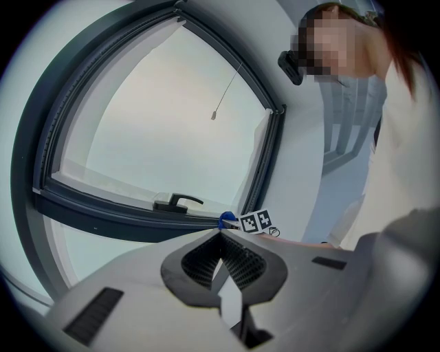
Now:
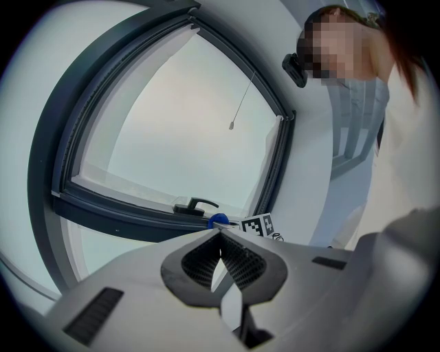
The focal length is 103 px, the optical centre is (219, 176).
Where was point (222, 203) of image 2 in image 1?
[207, 199]
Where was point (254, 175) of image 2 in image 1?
[242, 170]
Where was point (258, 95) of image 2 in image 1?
[246, 88]
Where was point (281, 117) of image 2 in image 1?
[270, 111]
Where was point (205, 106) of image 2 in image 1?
[187, 97]
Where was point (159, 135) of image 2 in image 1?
[138, 128]
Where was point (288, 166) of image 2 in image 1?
[278, 160]
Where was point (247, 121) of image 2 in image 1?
[234, 113]
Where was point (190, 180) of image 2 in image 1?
[172, 175]
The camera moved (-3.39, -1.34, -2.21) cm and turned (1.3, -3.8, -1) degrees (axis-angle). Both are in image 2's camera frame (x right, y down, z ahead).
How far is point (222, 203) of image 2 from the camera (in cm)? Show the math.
Same point in image 1: (207, 199)
Lens distortion: small
Without the rotation = (207, 199) rotated by (-1.3, 3.8, 1) degrees = (213, 201)
Disparity in x = 213 − 222 = -9 px, too small to triangulate
Depth by eye ≈ 47.0 cm
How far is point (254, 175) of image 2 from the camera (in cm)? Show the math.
Same point in image 1: (242, 170)
Lens distortion: small
Without the rotation = (242, 170) rotated by (-1.3, 3.8, 1) degrees = (249, 173)
Disparity in x = 249 − 254 = -5 px, too small to triangulate
Depth by eye ≈ 56.4 cm
